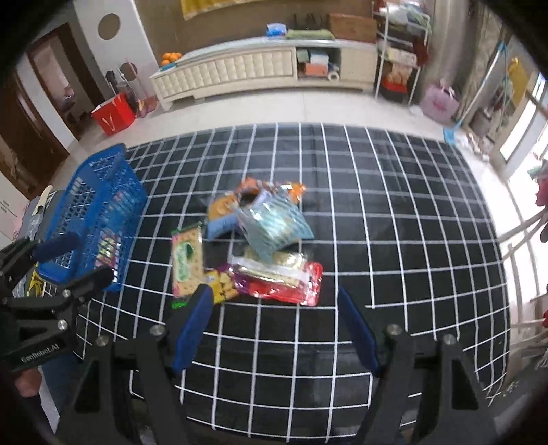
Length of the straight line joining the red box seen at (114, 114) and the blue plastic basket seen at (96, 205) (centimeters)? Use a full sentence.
The estimated distance from the blue plastic basket seen at (96, 205) to the red box seen at (114, 114) is 193.1 centimetres.
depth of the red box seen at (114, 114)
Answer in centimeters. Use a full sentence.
The z-distance from the camera to the red box seen at (114, 114) is 127.6 centimetres.
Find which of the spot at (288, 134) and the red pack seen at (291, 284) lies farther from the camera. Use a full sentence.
Of the spot at (288, 134) and the red pack seen at (291, 284), the more remote from the camera is the spot at (288, 134).
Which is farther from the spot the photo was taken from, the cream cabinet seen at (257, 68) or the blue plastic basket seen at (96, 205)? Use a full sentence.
Of the cream cabinet seen at (257, 68) and the blue plastic basket seen at (96, 205), the more distant from the viewpoint is the cream cabinet.
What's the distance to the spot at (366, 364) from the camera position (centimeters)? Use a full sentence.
The range from the camera to the spot at (366, 364) is 6.4 centimetres.
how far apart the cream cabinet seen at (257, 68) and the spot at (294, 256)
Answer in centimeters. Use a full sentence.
The distance of the cream cabinet seen at (257, 68) from the spot at (294, 256) is about 150.3 centimetres.
